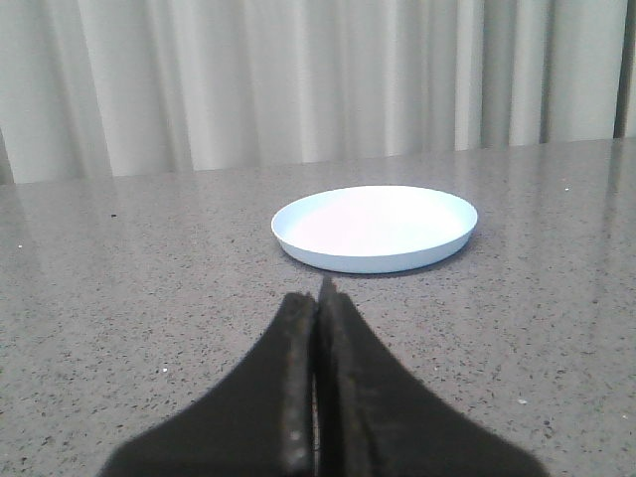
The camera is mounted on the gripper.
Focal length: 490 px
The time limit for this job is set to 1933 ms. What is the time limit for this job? The time limit is 1933 ms.
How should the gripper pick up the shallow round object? Grip the rim gently, keep it level.
Distance of point 223,415 from the lens? Looks like 6.7 cm.
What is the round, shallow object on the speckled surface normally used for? It is normally used for holding or serving food.
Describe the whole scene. A pale, shallow round dish sits on a brownish-grey speckled surface. Behind it is a light grey backdrop with vertical folds or ridges. A dark, pointed part of the gripper reaches in from the bottom of the view.
In this picture, how far from the camera is the plate at 377,227? Somewhere near 46.8 cm.
